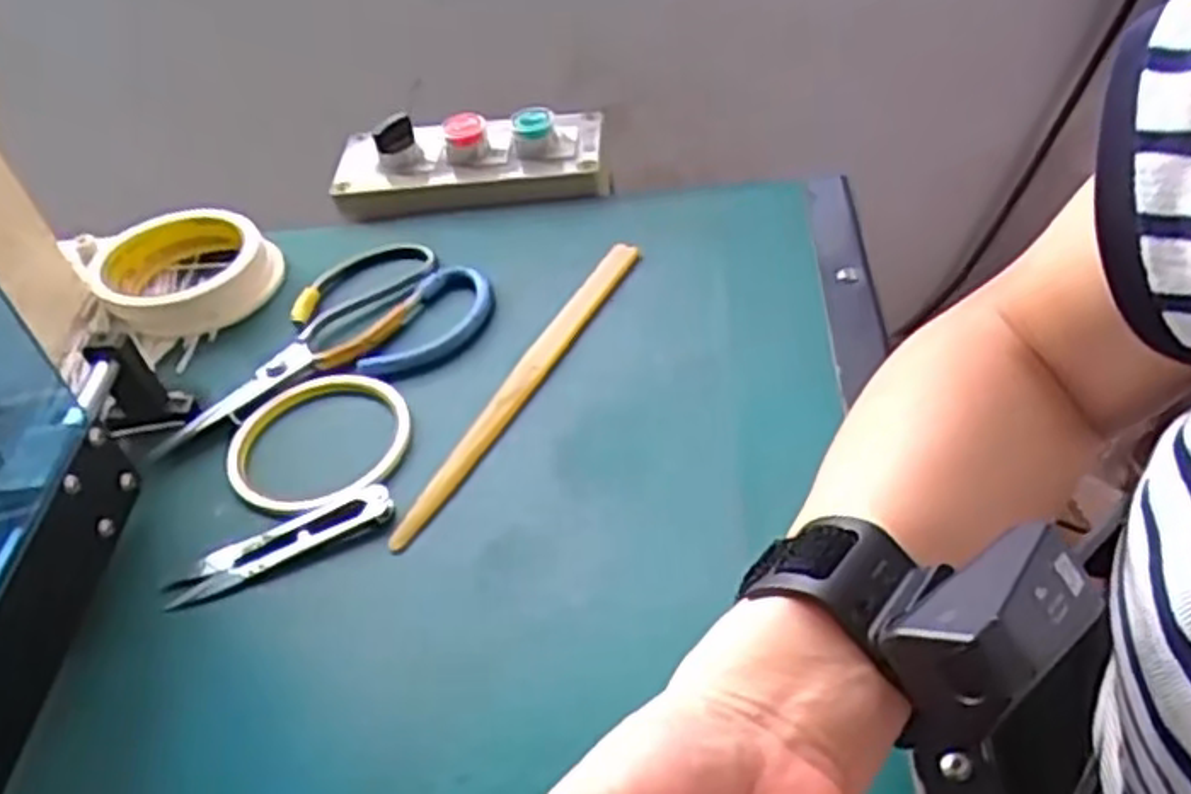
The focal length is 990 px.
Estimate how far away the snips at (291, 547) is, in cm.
45.0
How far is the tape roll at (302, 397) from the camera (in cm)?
49.9
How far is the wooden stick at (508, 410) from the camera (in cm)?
51.5
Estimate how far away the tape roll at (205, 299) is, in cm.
59.0
